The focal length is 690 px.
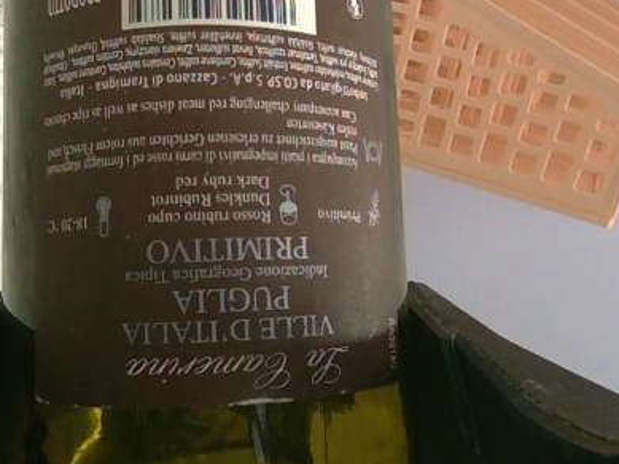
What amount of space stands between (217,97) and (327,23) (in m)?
0.02

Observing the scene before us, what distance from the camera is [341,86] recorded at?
110mm

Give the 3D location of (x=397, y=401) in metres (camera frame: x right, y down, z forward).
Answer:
(0.014, 0.028, 0.115)

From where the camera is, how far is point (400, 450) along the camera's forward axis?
0.11 metres

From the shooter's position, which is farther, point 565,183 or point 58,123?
point 565,183

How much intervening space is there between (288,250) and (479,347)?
0.03m

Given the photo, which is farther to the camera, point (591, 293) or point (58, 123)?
point (591, 293)

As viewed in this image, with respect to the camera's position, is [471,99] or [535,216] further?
[535,216]

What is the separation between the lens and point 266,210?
0.10m

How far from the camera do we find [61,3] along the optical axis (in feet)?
0.33

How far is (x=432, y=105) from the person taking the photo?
0.47m

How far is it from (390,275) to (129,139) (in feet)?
0.16

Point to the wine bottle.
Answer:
(202, 137)

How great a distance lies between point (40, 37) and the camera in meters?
0.10

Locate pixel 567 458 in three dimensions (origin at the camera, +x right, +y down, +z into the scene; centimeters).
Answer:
(2.5, 2.2, 7.0)

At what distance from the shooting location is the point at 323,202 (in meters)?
0.10

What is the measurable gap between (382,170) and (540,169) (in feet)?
1.21

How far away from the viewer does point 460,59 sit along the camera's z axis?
447mm
